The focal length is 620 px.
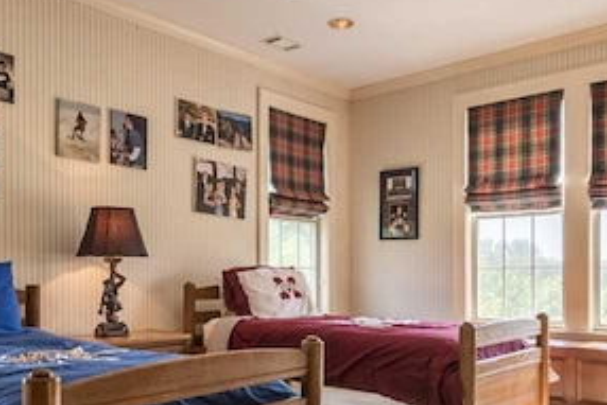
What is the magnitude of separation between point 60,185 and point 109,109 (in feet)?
2.17

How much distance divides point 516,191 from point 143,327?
313 cm

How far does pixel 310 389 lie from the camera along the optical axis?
224 centimetres

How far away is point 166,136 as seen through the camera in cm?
465

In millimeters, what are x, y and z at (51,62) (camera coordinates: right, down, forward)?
(-1583, -855, 4005)

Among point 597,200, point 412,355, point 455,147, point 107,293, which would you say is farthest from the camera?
point 455,147

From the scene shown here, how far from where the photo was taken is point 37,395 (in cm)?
135

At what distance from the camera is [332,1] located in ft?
14.3

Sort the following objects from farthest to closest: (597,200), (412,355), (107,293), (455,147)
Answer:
1. (455,147)
2. (597,200)
3. (107,293)
4. (412,355)

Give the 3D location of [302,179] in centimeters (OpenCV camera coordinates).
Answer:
(-1, -19, 576)

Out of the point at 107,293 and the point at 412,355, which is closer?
the point at 412,355

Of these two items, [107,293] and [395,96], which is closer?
[107,293]

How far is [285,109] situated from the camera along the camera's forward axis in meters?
5.67

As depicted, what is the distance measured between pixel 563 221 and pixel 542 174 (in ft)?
1.35

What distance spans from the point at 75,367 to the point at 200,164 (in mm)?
2810

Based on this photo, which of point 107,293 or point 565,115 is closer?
point 107,293

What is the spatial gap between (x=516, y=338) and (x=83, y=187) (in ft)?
9.44

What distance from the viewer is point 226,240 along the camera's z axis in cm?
499

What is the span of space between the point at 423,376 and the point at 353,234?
3117mm

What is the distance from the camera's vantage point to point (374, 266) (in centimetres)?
598

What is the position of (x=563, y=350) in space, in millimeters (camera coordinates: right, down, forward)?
(1811, 1049, 4233)

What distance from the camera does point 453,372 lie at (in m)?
3.02

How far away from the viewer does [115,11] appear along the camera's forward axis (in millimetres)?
4397
